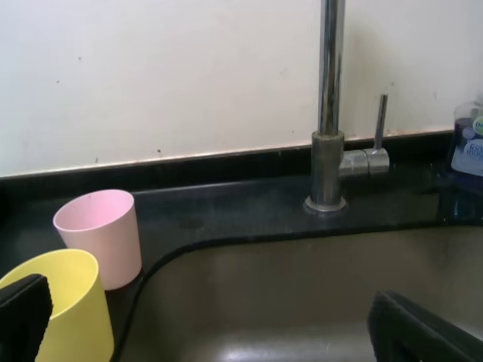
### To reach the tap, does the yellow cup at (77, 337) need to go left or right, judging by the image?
right

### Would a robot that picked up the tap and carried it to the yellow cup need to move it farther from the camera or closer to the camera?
closer

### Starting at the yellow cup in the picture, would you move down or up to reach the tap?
up

